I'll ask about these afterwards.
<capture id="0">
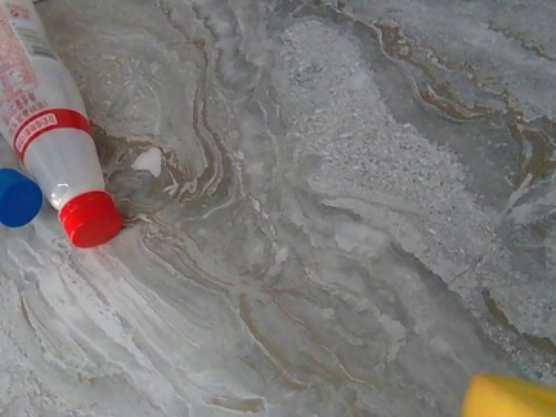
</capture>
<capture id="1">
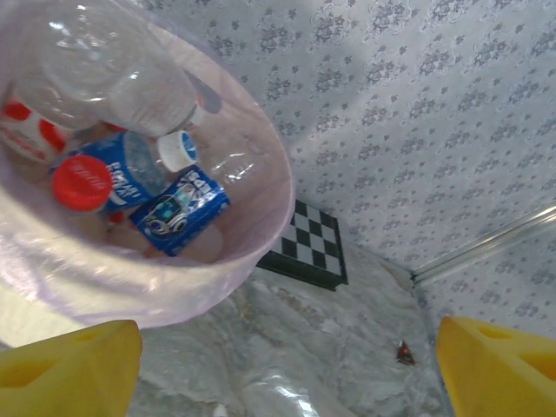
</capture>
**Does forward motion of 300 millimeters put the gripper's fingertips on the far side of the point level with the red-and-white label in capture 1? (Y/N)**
Y

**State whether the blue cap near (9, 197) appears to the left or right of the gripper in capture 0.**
Left

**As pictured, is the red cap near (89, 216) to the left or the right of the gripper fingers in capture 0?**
Left

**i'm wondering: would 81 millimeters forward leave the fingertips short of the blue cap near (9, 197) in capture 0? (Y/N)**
Y

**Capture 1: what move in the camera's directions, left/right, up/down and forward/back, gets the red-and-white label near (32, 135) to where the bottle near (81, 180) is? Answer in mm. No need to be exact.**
Right: 99 millimeters, down: 46 millimeters, back: 95 millimeters

